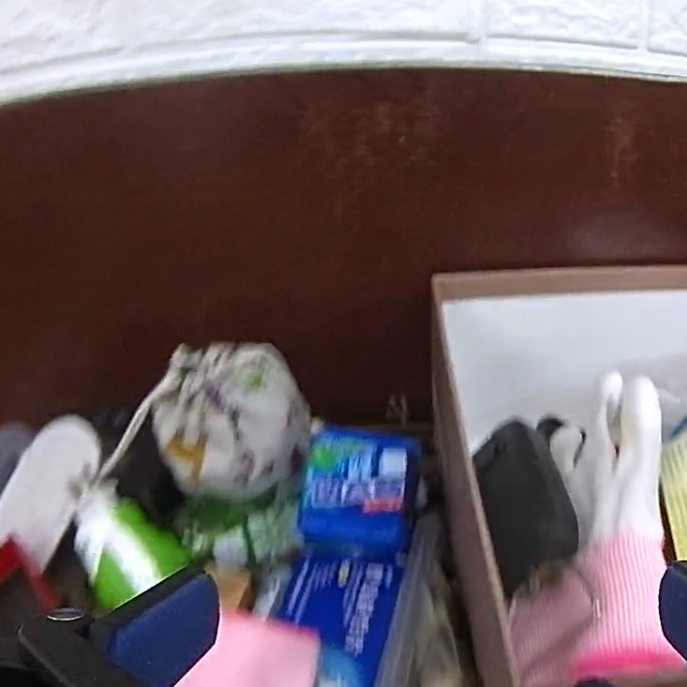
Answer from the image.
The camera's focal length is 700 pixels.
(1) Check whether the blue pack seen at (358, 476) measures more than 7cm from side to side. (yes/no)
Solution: No.
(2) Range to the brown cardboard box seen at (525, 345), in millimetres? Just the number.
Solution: 416
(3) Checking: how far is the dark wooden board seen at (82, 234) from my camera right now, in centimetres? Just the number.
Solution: 36.4
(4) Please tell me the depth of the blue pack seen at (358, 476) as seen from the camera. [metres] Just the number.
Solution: 0.340
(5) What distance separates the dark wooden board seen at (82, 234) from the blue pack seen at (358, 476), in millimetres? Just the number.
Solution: 219
